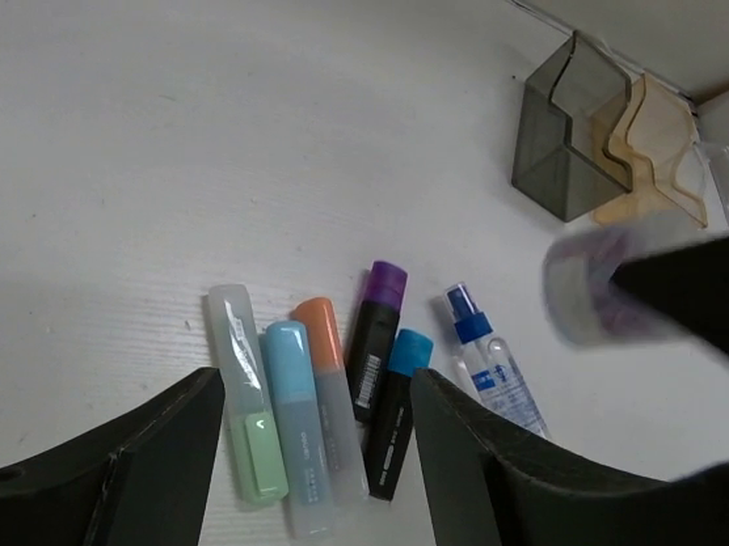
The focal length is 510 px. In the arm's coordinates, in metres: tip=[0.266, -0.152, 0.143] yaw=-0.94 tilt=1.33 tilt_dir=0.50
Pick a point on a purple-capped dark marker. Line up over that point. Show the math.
Purple-capped dark marker: pixel (376, 321)
Going straight down, the gripper lands at: (199, 448)
Offset right in the image ≈ 0.098 m
Offset up in the image ≈ 0.083 m
Image right, in the arm's axes = (cos(yaw), sin(yaw)) = (cos(-0.94), sin(-0.94)) = (0.590, -0.808)
Image up, in the arm's axes = (-sin(yaw), cos(yaw)) = (0.808, 0.590)
Move = offset right · image right + offset up · image up = 0.098 · (0.590, -0.808) + 0.083 · (0.808, 0.590) = (0.125, -0.030) m
Goal = tip + move = (0.266, -0.152) + (0.125, -0.030) = (0.391, -0.182) m
Length of the move = √(0.125² + (-0.030)²) = 0.129 m
Lined up before the move (within 0.02 m)? 0.129 ≥ 0.02, so no
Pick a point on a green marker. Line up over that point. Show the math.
Green marker: pixel (251, 424)
Going straight down, the gripper lands at: (199, 448)
Offset right in the image ≈ 0.022 m
Offset up in the image ≈ 0.011 m
Image right, in the arm's axes = (cos(yaw), sin(yaw)) = (cos(-0.94), sin(-0.94)) = (0.590, -0.808)
Image up, in the arm's axes = (-sin(yaw), cos(yaw)) = (0.808, 0.590)
Move = offset right · image right + offset up · image up = 0.022 · (0.590, -0.808) + 0.011 · (0.808, 0.590) = (0.022, -0.011) m
Goal = tip + move = (0.266, -0.152) + (0.022, -0.011) = (0.288, -0.163) m
Length of the move = √(0.022² + (-0.011)²) = 0.025 m
Lined up before the move (within 0.02 m)? 0.025 ≥ 0.02, so no
